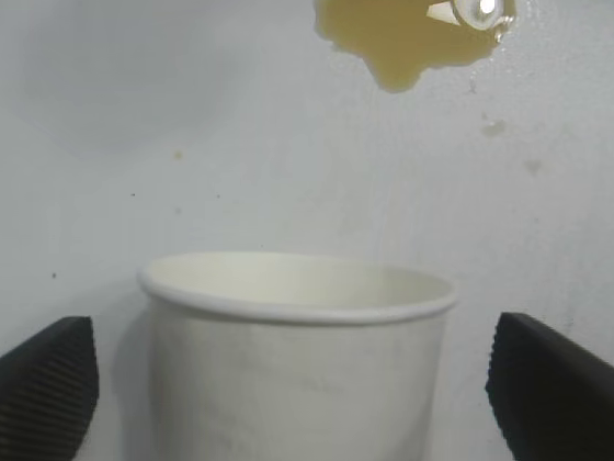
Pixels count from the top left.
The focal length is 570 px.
Comparing point (342, 69) with the cup at (293, 379), the object at greater depth is point (342, 69).
The distance between the lens and point (535, 108) is 17 cm.
Seen from the camera, point (82, 220) lies at a depth of 16 cm.
In this image, the depth of point (284, 97) is roughly 16 cm.
In this image, the depth of point (92, 203) is roughly 16 cm.
From the look of it, point (166, 171) is 16 cm from the camera.
